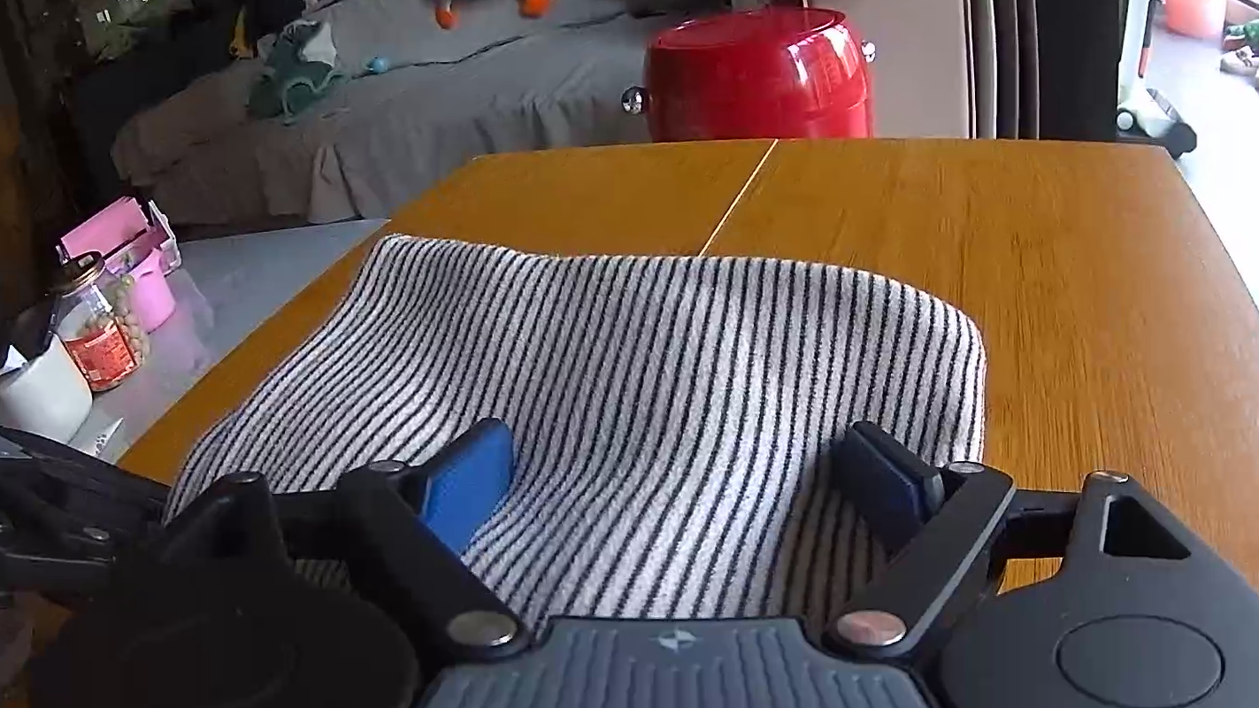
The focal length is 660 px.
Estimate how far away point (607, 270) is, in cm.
15.6
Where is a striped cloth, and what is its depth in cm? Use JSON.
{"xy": [675, 400], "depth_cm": 13.2}
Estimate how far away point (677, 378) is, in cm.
13.5
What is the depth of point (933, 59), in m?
0.820
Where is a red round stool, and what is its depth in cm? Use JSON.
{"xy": [773, 73], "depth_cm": 61.8}
